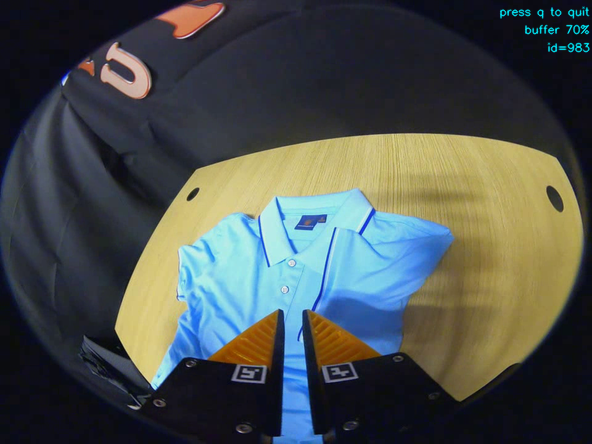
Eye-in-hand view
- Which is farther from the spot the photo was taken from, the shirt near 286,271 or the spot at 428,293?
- The shirt near 286,271.
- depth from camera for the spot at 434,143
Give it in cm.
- Approx. 22.9 cm.
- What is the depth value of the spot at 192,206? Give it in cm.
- Approx. 46.4 cm.
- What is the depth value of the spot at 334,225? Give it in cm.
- Approx. 21.6 cm.
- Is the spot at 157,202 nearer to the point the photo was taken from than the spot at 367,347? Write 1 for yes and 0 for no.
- 0
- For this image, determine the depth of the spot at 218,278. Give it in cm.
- Approx. 26.4 cm.
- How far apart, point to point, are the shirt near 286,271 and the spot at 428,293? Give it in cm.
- Approx. 15.9 cm.
